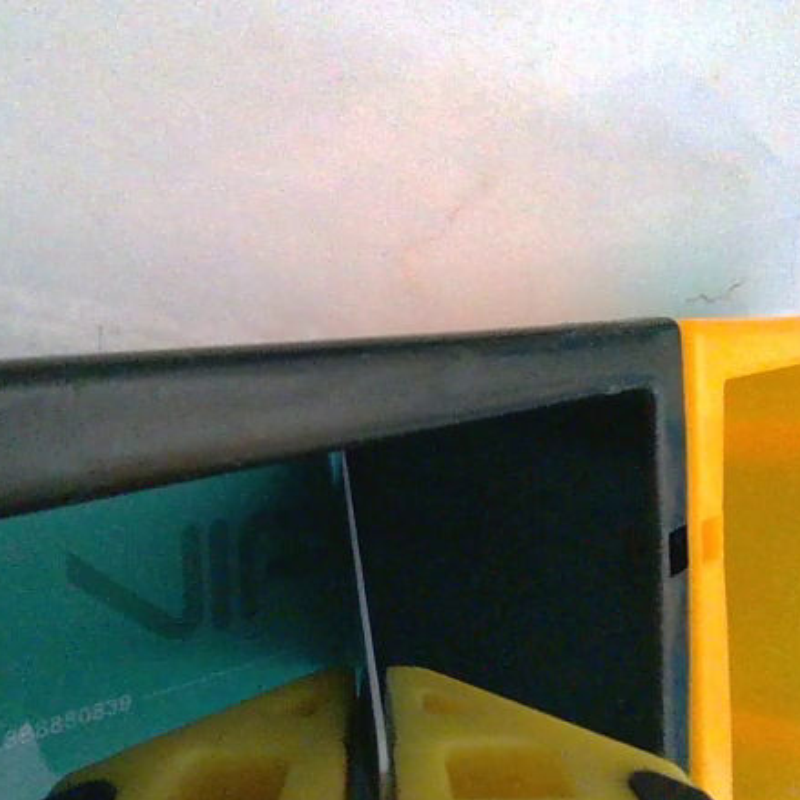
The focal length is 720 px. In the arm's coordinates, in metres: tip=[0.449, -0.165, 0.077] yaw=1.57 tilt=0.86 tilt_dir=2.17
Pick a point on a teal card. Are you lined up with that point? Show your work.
Teal card: pixel (48, 618)
Where the gripper would land if it went straight down: (195, 635)
Error right in the picture ≈ -0.025 m
Error up in the picture ≈ 0.008 m
Picture right, in the arm's axes = (cos(yaw), sin(yaw)) = (cos(1.57), sin(1.57)) = (0.001, 1.000)
Picture up, in the arm's axes = (-sin(yaw), cos(yaw)) = (-1.000, 0.001)
Move = error right * picture right + error up * picture up = -0.025 * (0.001, 1.000) + 0.008 * (-1.000, 0.001) = (-0.008, -0.025) m
New position = tip + move = (0.449, -0.165) + (-0.008, -0.025) = (0.441, -0.190) m
Distance to move = sqrt((-0.008)^2 + (-0.025)^2) = 0.026 m
Lined up (within 0.02 m)? 0.026 >= 0.02, so no
